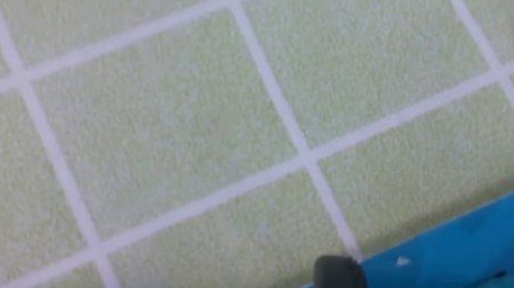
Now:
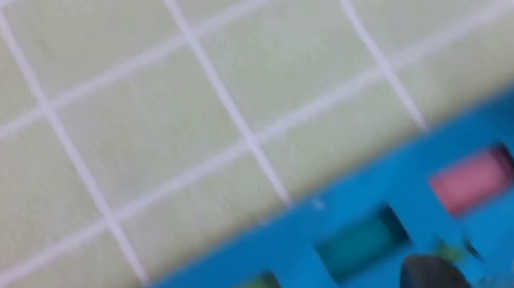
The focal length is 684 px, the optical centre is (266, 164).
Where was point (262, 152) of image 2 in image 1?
[321, 173]
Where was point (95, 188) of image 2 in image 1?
[78, 203]
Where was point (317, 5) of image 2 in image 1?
out of view
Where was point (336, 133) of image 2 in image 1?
[427, 156]
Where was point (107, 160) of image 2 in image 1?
[100, 164]
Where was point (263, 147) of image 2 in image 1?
[322, 167]
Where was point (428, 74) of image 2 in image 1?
out of view
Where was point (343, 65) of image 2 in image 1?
[441, 63]
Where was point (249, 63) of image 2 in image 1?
[311, 47]
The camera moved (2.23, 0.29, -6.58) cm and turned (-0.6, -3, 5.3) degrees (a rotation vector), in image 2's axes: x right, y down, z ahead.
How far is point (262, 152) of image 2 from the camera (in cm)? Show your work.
Match in image 1: (321, 173)
Lens distortion: small
With the camera's turn undone = (321, 173) rotated by (0.6, 3, -5.3) degrees = (357, 159)
Disparity in x = 357 − 262 = 95 px
Pixels from centre = 357 − 266 = 91 px
Depth = (focal length × move right − pixels from centre × move ahead) ÷ disparity = (684 × 2.23 − 91 × (-6.58)) ÷ 95 = (1525.32 − (-598.78)) ÷ 95 = 2124.1 ÷ 95 = 22.4 cm
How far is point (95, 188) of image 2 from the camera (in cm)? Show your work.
Match in image 1: (78, 203)
Lens distortion: small
With the camera's turn undone = (78, 203) rotated by (0.6, 3, -5.3) degrees = (120, 211)
Disparity in x = 120 − 95 = 25 px
Pixels from centre = 120 − 266 = -146 px
Depth = (focal length × move right − pixels from centre × move ahead) ÷ disparity = (684 × 2.23 − (-146) × (-6.58)) ÷ 25 = (1525.32 − 960.68) ÷ 25 = 564.64 ÷ 25 = 22.6 cm
